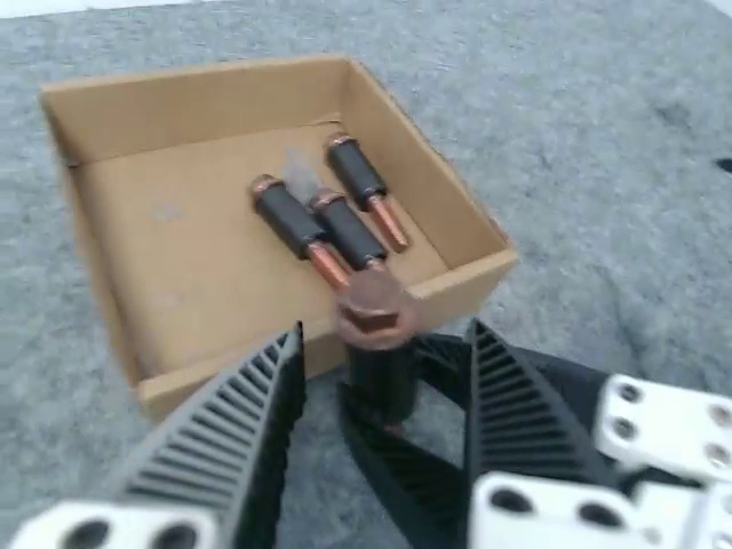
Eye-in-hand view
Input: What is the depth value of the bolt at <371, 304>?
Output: 114 mm
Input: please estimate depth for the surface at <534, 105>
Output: 360 mm
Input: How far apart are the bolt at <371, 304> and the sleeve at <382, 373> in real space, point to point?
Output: 18 mm
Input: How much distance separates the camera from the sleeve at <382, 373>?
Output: 120 mm
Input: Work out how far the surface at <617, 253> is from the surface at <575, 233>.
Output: 23 mm
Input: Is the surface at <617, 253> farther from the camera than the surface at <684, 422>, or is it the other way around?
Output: the surface at <617, 253>
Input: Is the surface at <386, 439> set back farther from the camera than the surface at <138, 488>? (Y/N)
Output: Y
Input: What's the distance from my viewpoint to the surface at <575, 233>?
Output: 283 mm
